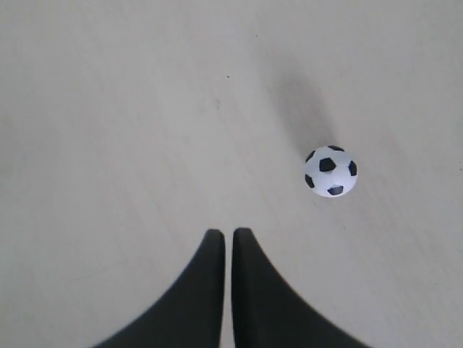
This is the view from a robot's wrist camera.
What lateral correction lines the TCP up with the ball (metres)? -> 0.065 right
Find the distance between the ball and the camera. Measure in metres. Leave out the unit. -> 0.225
